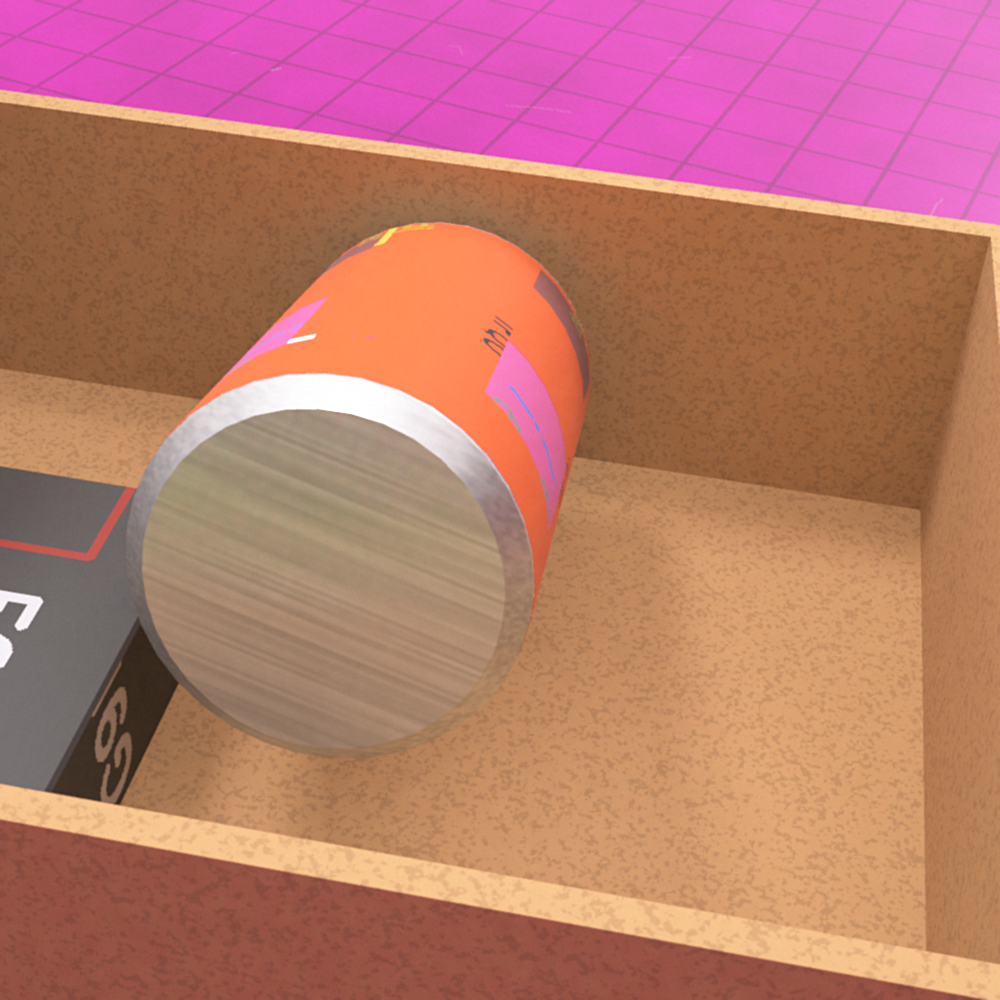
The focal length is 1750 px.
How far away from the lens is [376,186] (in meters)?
0.38

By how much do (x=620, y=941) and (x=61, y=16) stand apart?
47.9 cm

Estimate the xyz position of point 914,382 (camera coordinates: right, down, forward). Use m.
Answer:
(0.091, -0.026, 0.386)

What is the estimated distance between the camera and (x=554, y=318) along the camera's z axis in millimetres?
353

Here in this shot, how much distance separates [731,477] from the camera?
16.15 inches

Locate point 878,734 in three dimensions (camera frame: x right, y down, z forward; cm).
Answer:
(7.5, 4.7, 34.7)

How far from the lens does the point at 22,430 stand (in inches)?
16.18

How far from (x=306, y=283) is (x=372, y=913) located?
20.6cm

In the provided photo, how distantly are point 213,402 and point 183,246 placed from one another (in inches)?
5.49

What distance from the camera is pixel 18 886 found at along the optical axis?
23.2cm

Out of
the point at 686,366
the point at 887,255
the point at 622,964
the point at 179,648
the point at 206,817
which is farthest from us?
the point at 686,366

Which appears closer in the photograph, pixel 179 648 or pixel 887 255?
pixel 179 648

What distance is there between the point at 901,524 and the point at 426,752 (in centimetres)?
13.2

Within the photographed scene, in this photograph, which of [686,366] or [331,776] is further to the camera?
[686,366]

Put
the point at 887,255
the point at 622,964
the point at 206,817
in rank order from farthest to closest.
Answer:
1. the point at 887,255
2. the point at 206,817
3. the point at 622,964

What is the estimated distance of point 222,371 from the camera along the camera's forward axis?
16.48 inches

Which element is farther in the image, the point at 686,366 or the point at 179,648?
the point at 686,366

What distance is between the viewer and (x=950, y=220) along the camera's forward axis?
0.37 meters

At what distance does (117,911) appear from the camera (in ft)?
0.76

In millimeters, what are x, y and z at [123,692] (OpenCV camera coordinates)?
(-67, 34, 312)

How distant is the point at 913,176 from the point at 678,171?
74 millimetres

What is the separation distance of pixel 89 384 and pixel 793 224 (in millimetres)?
175

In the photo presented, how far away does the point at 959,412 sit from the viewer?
36.7cm
